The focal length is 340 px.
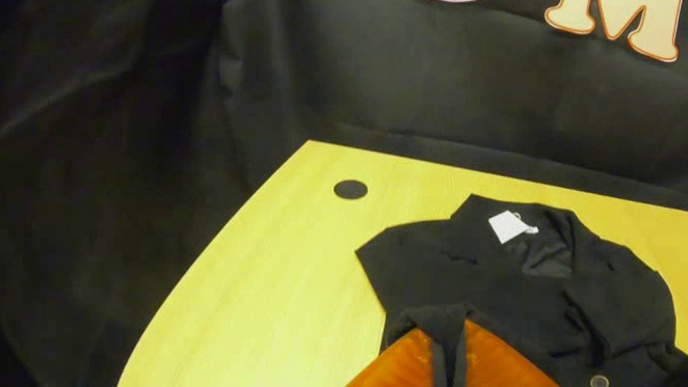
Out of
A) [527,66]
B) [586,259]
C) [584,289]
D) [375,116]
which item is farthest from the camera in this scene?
[375,116]

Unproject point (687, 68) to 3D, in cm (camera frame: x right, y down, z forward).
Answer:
(71.4, -32.5, 36.8)

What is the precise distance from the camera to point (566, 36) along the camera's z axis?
1.540 ft

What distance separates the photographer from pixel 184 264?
745 mm

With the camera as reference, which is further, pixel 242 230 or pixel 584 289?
pixel 242 230

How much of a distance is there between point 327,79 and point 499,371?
2.485ft

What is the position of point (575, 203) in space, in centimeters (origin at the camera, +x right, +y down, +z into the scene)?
(39.3, 2.4, 46.5)

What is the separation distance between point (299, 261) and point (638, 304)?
38.9cm

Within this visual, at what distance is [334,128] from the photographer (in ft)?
2.68

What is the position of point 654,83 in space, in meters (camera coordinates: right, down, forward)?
(0.644, -0.282, 0.435)

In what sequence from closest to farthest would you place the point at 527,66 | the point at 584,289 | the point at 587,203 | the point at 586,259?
the point at 584,289, the point at 586,259, the point at 587,203, the point at 527,66

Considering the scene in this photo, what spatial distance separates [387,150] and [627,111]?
58.6 cm

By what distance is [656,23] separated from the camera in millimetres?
352

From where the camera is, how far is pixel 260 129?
885 mm

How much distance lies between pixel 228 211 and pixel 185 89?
1.326ft

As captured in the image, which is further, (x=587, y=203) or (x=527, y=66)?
(x=527, y=66)

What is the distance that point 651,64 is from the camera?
41.3 centimetres

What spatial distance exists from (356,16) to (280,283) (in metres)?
0.61

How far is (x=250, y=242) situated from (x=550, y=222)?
416mm

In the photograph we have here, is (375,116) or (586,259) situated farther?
(375,116)

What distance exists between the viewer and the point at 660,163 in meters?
0.53

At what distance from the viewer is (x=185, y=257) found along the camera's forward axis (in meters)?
0.75

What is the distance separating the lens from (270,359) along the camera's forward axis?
264 millimetres
